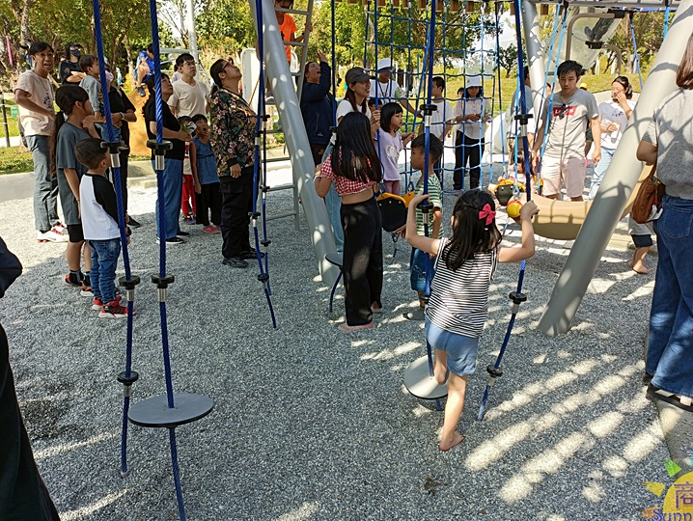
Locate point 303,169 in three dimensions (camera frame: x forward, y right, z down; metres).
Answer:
(4.85, -0.36, -0.76)

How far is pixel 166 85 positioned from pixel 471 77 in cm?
437

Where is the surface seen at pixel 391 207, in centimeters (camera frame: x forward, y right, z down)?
(394, 31, -36)

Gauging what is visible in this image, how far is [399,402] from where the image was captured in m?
3.08

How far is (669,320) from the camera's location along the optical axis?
297 cm

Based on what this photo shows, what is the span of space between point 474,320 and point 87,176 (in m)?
2.71

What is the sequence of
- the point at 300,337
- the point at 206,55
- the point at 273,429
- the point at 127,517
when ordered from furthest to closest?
the point at 206,55 > the point at 300,337 > the point at 273,429 > the point at 127,517

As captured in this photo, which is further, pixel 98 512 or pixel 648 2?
pixel 648 2

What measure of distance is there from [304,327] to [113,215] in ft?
4.91

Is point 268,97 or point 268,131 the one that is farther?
point 268,97

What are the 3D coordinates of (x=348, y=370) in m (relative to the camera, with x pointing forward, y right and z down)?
(3.43, 0.01, 0.65)

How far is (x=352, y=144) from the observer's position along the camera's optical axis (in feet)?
11.8

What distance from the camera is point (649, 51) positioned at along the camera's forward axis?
27604 mm

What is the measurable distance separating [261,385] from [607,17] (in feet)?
21.6

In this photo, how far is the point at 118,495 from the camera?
7.94 ft

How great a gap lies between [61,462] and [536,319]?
3038mm

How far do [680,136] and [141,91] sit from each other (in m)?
6.87

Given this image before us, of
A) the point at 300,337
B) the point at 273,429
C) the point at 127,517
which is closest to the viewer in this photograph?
the point at 127,517

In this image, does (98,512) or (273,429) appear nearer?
(98,512)

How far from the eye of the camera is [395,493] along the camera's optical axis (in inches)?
94.5

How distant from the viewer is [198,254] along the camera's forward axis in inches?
221

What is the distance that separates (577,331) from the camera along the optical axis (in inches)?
153

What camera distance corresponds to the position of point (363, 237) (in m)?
3.82
